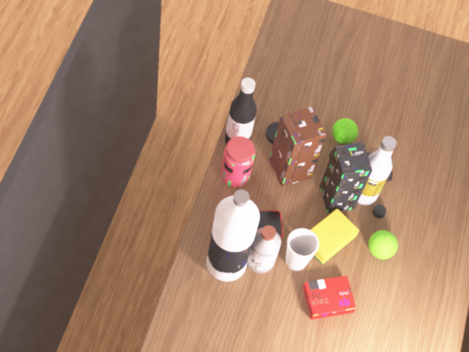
camera to the cap near (379,211) distance pls
Give it in meters. Answer: 2.06 m or so.
which one is more distant the jar near (237,161) or the surface at (109,208) Answer: The surface at (109,208).
How far is the jar near (237,161) located from the sponge near (333,235)? Give it in meters. Answer: Approximately 0.27 m.
